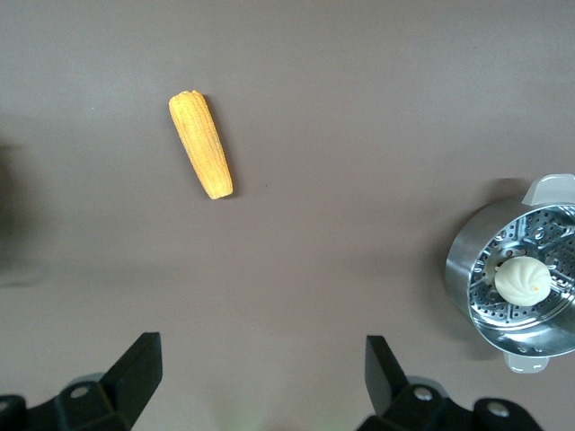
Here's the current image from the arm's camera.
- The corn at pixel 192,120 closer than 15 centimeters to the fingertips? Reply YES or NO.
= NO
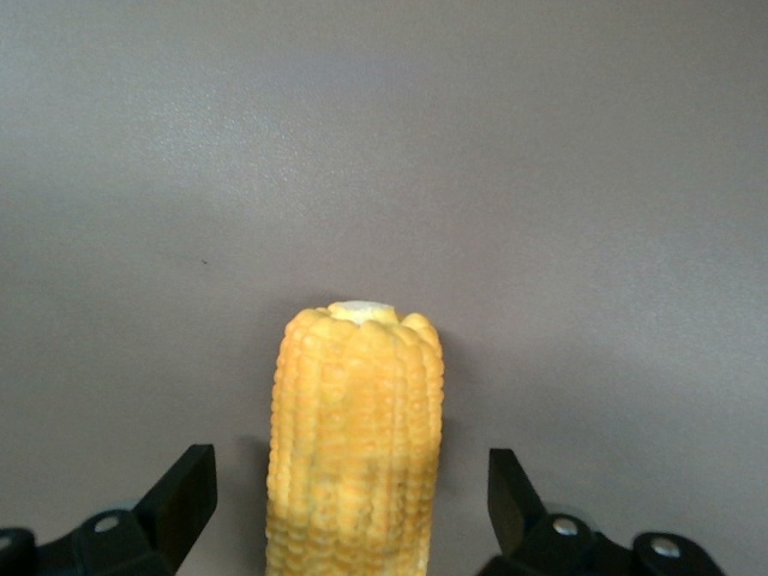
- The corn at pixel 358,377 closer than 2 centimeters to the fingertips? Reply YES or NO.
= NO
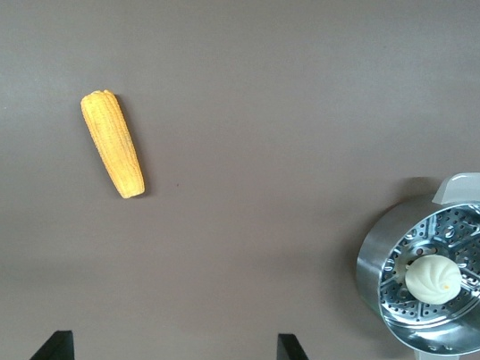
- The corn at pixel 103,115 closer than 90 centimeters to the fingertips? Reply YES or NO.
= YES
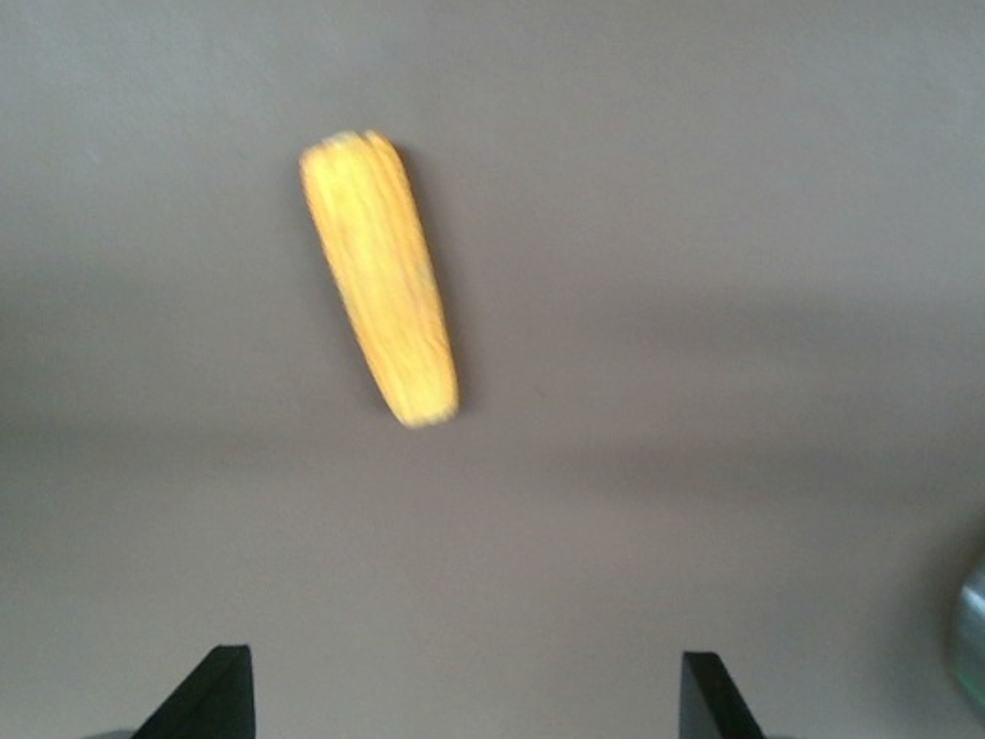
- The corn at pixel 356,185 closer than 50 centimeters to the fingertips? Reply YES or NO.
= YES
